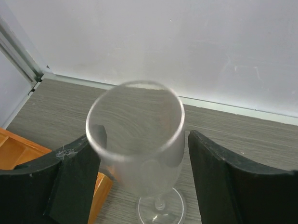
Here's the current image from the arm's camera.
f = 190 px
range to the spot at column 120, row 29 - 28.9 cm
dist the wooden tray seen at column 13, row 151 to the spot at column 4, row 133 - 3.3 cm
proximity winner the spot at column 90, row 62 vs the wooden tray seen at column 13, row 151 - The wooden tray seen at column 13, row 151
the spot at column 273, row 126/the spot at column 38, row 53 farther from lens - The spot at column 38, row 53
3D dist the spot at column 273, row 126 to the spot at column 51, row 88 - 43.5 cm
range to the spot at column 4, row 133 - 29.1 cm
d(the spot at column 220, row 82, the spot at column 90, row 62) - 24.8 cm
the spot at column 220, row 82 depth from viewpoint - 32.0 cm
